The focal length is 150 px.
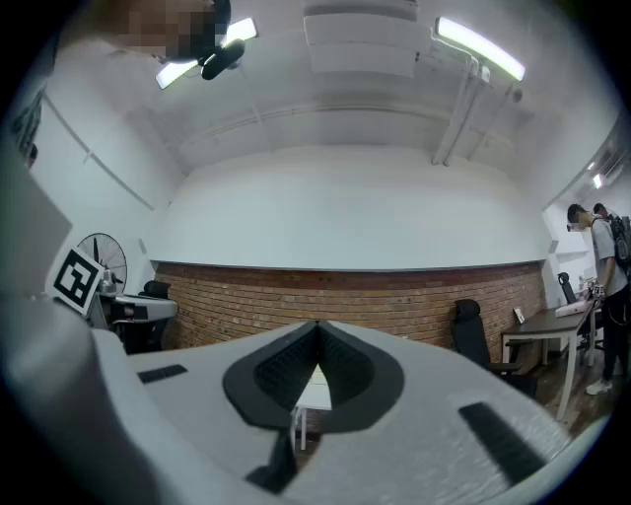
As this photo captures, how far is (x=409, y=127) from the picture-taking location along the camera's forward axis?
1.435m

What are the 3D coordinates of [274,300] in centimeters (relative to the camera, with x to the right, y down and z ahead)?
(-36.6, 43.6, 117.1)

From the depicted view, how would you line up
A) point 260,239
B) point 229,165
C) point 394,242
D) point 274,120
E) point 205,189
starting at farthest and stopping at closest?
point 229,165, point 205,189, point 274,120, point 260,239, point 394,242

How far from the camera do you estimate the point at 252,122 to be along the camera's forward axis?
150.0cm

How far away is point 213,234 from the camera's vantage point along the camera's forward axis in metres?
1.359

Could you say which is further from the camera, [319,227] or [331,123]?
[331,123]

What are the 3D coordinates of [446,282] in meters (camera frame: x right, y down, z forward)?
(1.128, 0.306, 1.056)

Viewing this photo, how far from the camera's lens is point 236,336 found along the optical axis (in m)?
1.054

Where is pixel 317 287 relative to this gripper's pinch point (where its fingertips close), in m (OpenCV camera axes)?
(0.003, 0.269, 1.078)

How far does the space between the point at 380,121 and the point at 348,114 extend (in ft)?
1.343

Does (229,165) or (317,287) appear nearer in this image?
(317,287)

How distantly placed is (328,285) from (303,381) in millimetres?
1123

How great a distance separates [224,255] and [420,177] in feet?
7.322

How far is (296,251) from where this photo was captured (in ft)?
3.882

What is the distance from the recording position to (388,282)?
113.4 centimetres

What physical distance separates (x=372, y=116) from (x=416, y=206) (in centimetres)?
125.7

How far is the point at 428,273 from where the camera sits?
1113 millimetres

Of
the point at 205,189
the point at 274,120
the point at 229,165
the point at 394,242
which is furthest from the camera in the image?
the point at 229,165

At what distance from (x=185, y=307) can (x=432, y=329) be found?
2.324 meters

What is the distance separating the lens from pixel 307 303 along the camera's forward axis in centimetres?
113.7

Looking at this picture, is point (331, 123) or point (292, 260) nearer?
point (292, 260)

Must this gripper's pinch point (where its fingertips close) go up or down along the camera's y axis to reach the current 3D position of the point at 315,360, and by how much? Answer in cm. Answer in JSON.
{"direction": "down", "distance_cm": 3.4}

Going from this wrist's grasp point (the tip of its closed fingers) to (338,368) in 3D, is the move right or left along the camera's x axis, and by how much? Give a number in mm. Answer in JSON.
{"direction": "right", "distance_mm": 20}

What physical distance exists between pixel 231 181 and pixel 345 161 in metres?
1.480

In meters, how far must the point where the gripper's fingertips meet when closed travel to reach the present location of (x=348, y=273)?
1.140

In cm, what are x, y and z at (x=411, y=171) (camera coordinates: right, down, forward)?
(109.3, -90.4, 146.0)

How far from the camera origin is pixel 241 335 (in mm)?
1057
